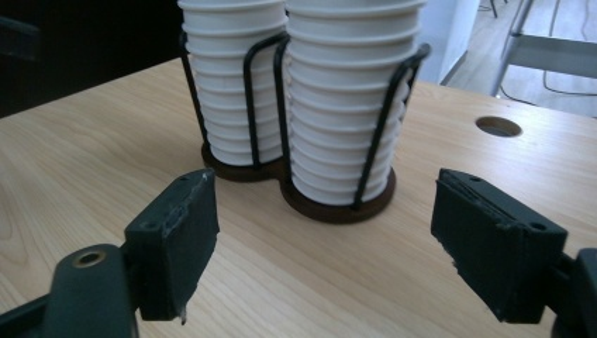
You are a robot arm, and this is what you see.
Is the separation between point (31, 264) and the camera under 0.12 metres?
No.
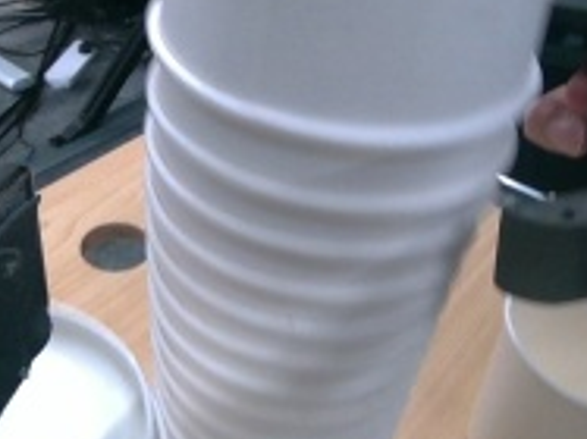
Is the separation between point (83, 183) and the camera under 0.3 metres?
No.
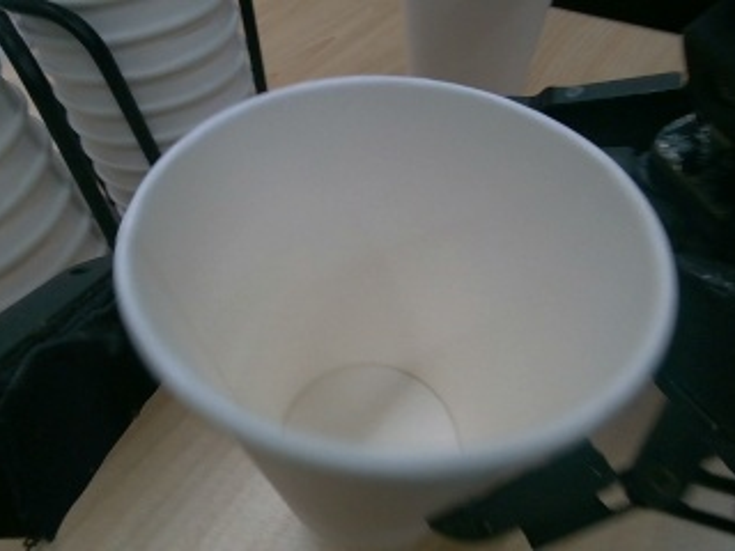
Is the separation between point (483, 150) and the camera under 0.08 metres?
No.
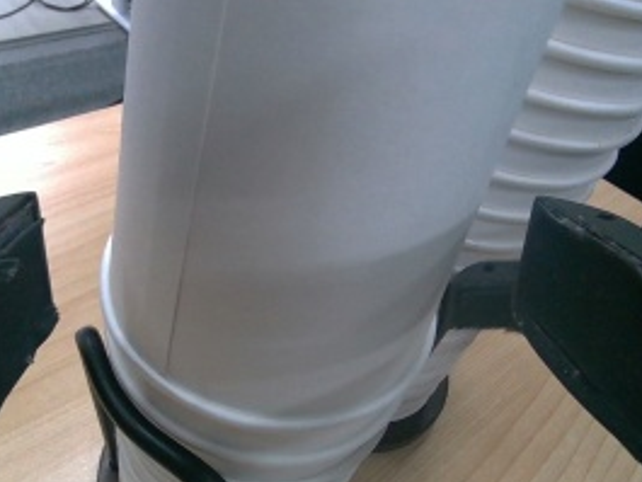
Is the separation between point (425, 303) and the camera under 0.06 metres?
No.
